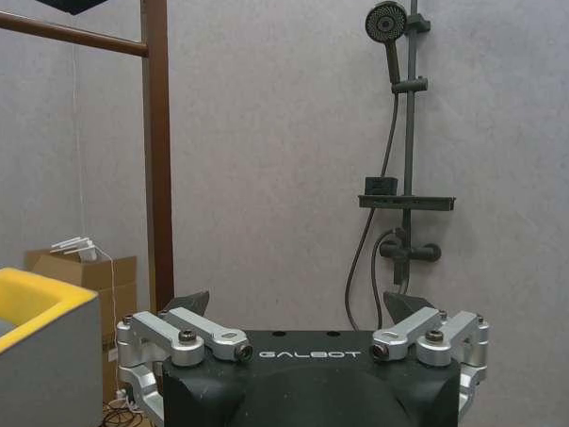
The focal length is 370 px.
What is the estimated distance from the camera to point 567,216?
1010mm

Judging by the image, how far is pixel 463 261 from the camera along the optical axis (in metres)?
1.154

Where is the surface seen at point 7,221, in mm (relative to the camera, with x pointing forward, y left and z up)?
(1972, 1515, -46)

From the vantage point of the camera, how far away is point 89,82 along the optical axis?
2.182m

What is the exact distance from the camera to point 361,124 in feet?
4.286

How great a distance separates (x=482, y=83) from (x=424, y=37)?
0.795 ft

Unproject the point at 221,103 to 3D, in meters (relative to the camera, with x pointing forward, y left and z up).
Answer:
(1.639, 0.280, 0.493)

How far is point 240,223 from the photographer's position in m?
1.618

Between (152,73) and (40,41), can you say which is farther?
(40,41)

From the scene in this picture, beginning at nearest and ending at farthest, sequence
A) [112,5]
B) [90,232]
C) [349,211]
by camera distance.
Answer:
[349,211], [112,5], [90,232]

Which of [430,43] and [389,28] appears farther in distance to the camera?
[430,43]

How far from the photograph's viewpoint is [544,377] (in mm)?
1058

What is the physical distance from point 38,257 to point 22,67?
3.493 feet

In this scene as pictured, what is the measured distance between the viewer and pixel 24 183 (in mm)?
2032

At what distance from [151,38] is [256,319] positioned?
4.035 ft

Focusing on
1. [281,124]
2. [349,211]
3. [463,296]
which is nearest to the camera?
[463,296]

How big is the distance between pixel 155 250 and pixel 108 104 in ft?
5.750

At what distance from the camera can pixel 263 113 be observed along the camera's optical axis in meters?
1.526

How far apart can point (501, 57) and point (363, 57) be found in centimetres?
42.8

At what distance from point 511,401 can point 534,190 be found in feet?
2.068

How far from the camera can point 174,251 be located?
1851mm

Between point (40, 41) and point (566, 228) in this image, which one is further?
point (40, 41)

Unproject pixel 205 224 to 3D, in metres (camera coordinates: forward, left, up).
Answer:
(1.732, 0.370, -0.053)
